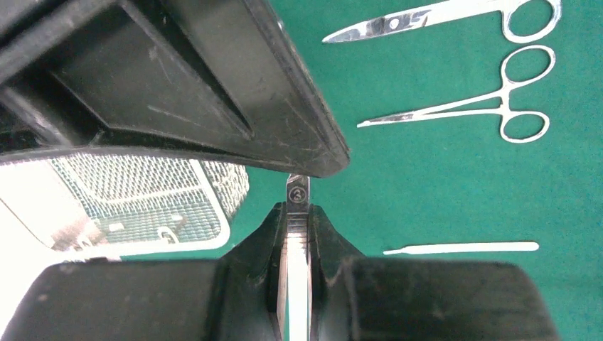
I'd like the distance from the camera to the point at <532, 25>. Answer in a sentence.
The camera sees the point at <532, 25> at a depth of 17.9cm.
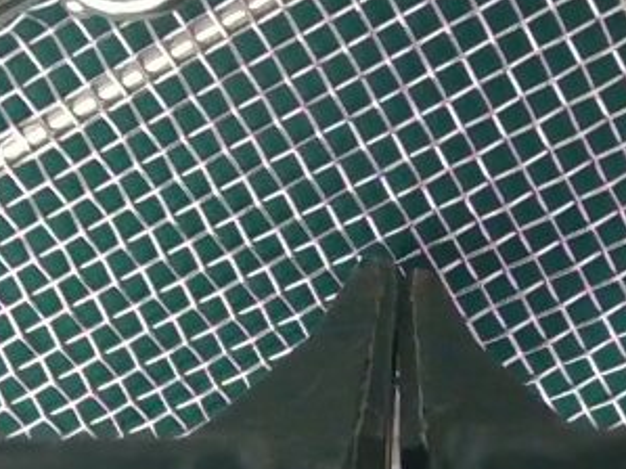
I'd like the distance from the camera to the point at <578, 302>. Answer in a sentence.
The camera sees the point at <578, 302> at a depth of 15.2cm.
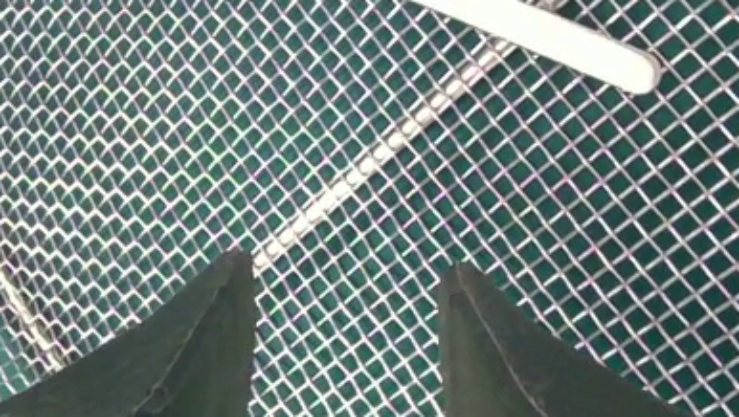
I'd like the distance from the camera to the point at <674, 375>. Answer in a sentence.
The camera sees the point at <674, 375> at a depth of 17.8cm.
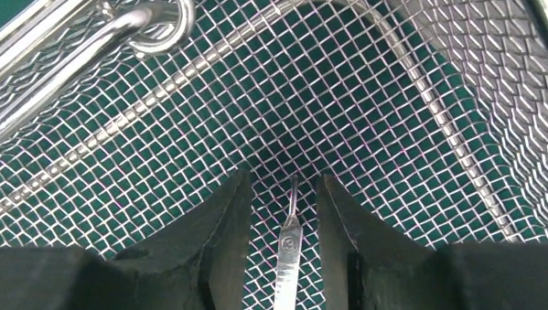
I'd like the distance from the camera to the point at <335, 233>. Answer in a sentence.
The camera sees the point at <335, 233> at a depth of 9.0cm.
